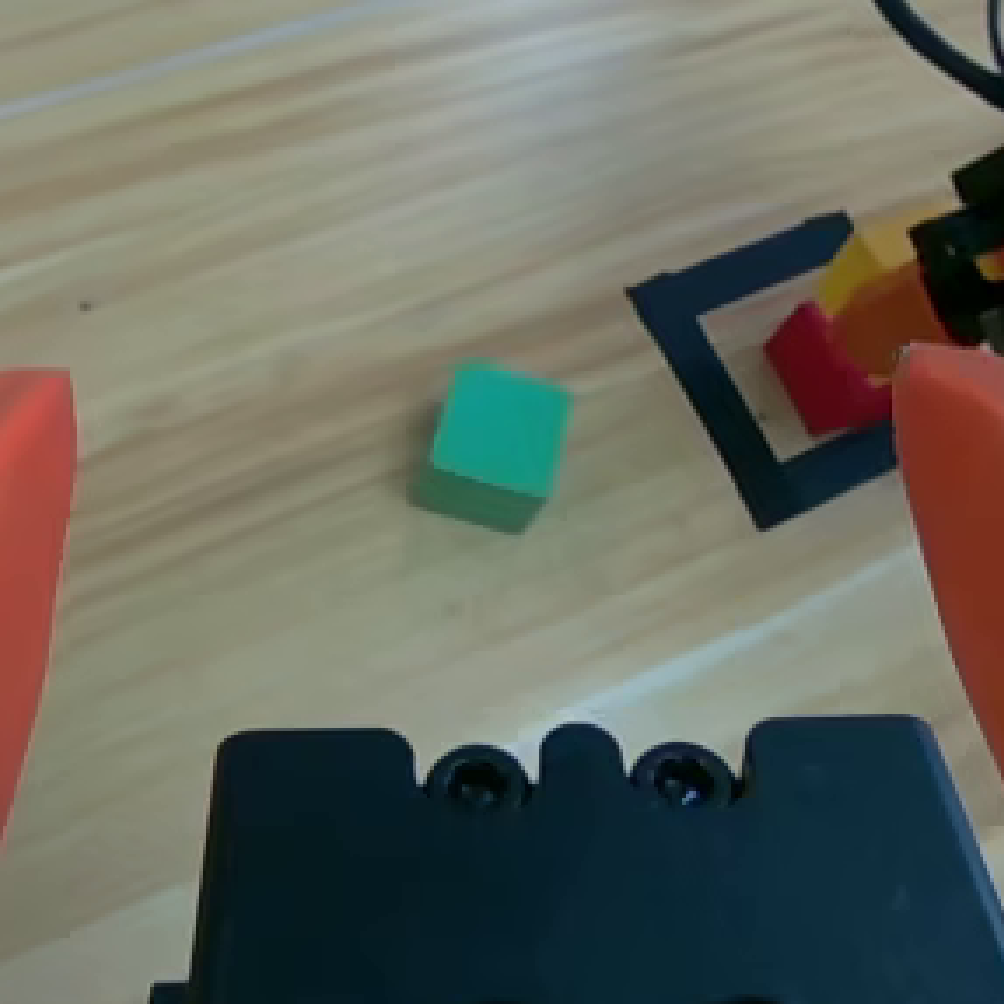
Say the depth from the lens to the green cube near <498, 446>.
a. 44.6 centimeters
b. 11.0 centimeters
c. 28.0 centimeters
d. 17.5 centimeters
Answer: a. 44.6 centimeters
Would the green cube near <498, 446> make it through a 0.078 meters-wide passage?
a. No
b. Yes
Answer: b. Yes
